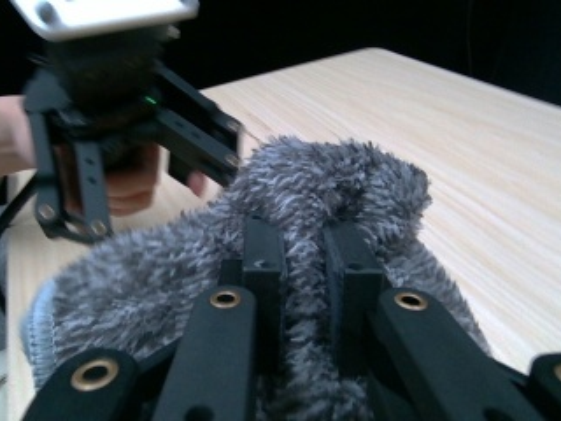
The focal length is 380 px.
Tell me the distance from the viewpoint to point (97, 225). Answer in inches. Number only. Answer: 6.2
how far point (526, 123) from point (386, 116)
Answer in inches. Number only. Answer: 6.0
How far from point (502, 93) is point (423, 304)? Answer in inches. Number only. Answer: 21.2
What depth does the camera see point (502, 93) at? Answer in inches. Number only. Answer: 20.0
the depth at point (442, 111)? Answer in inches. Number only. Answer: 18.8
